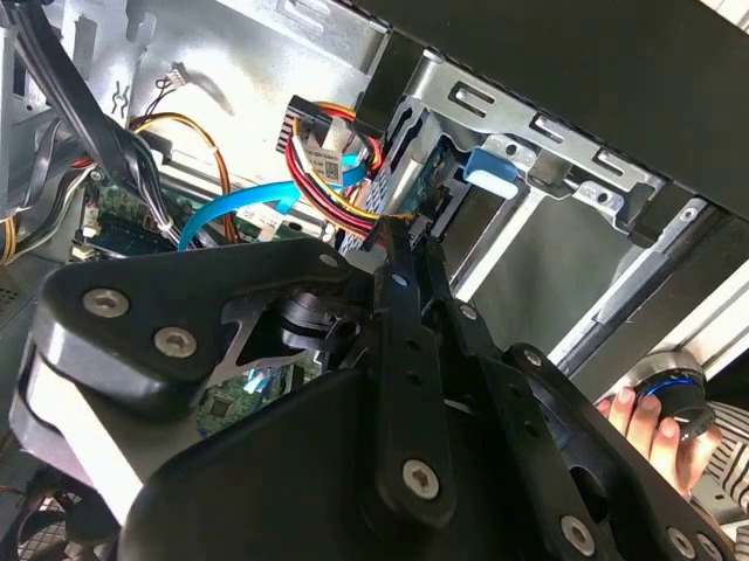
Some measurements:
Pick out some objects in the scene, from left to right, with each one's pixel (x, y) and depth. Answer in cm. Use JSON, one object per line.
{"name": "black cable bundle", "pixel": [55, 215], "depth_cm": 29.9}
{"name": "green circuit board", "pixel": [115, 201], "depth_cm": 29.7}
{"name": "white cable connector", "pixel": [178, 77], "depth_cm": 26.9}
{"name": "green circuit board", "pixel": [222, 406], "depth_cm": 40.7}
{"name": "multicolored power cable", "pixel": [335, 207], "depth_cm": 15.5}

